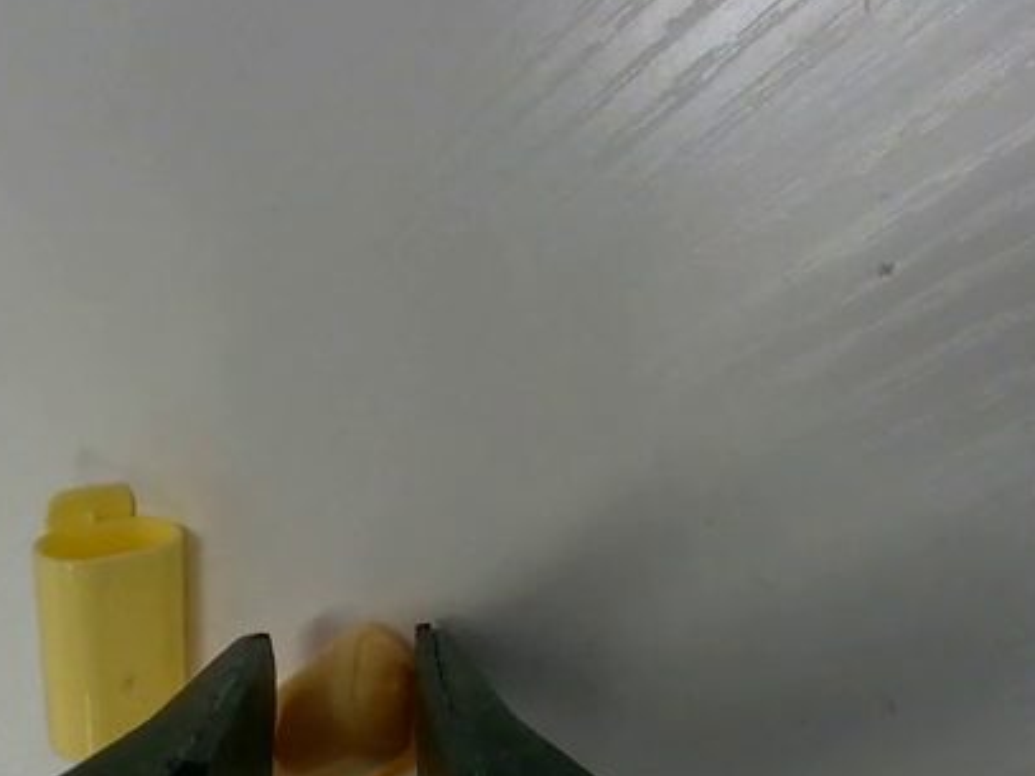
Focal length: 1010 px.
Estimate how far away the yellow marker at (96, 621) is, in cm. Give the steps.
Real size ~ 2.3 cm
Endpoints: (38, 625), (183, 616)
Size in pixels = sqrt((183 - 38)**2 + (625 - 616)**2) = 145 px
Distance = focal length * real size / size in pixels = 1010 * 2.3 / 145 = 16.0 cm
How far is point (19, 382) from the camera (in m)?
0.176
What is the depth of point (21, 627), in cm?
19.6
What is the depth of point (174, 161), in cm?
14.8
